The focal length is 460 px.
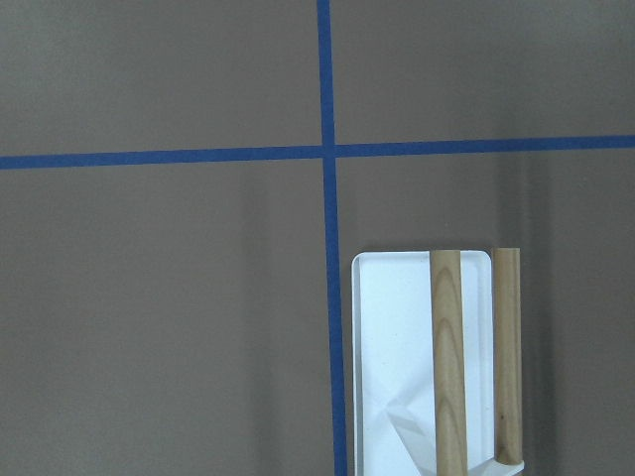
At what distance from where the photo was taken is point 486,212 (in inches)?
14.26

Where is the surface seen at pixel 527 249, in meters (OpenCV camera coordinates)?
(0.164, 0.007, 0.362)

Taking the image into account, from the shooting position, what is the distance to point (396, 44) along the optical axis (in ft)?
1.197

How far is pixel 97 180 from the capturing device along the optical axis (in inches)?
14.10

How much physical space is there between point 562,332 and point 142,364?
0.326 meters

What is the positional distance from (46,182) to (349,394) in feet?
0.940

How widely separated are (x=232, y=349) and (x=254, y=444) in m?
0.075

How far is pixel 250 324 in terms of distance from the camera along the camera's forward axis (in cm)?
35.7

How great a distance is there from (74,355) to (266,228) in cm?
17.6

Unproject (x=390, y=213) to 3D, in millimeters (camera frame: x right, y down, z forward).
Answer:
(57, -21, 361)

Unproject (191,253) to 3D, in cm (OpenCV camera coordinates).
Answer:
(-9.8, 1.0, 35.7)

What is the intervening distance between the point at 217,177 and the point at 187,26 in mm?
122

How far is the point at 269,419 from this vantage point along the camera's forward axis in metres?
0.355

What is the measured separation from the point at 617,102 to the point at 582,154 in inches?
2.01

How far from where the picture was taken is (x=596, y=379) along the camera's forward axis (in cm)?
35.9

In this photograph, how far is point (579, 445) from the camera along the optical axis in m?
0.358

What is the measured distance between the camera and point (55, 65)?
1.182 ft

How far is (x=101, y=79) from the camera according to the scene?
0.360 m
